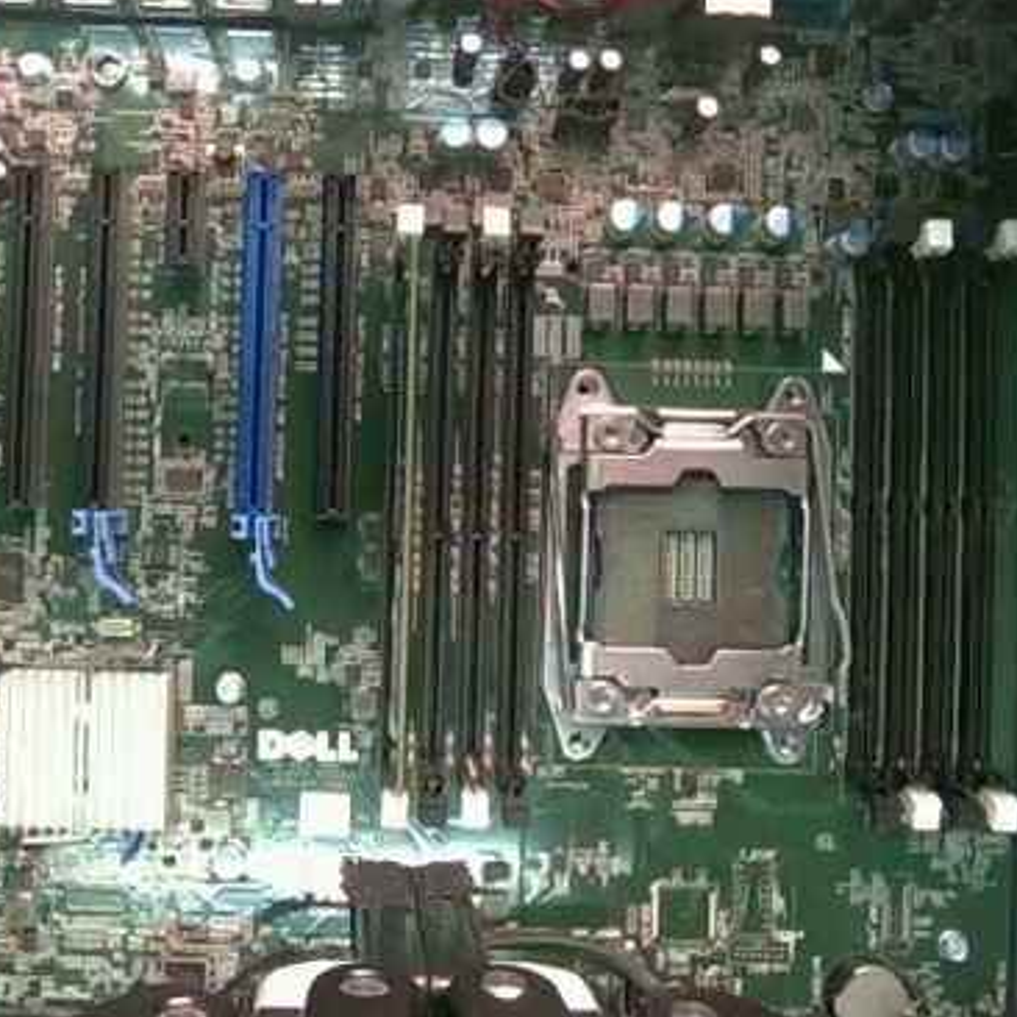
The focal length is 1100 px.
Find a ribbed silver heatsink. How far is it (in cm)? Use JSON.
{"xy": [87, 751], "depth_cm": 28.3}
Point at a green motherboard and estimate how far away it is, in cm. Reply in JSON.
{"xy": [723, 829], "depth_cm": 29.2}
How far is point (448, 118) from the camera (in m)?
0.297
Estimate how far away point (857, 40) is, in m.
0.299
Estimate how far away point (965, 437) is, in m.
0.294
